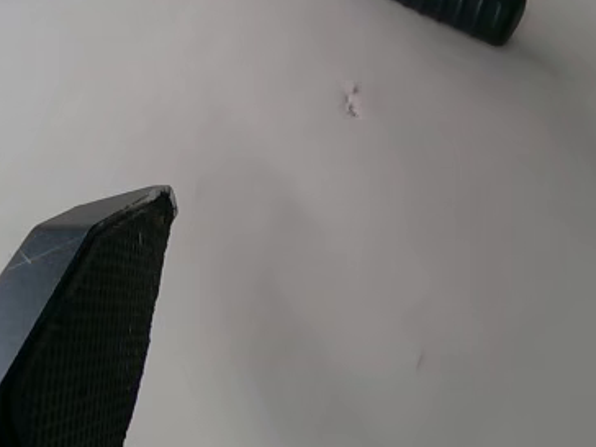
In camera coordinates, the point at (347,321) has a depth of 5.2 inches.
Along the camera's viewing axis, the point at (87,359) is 2.8 inches out.
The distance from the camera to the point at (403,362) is 5.1 inches.
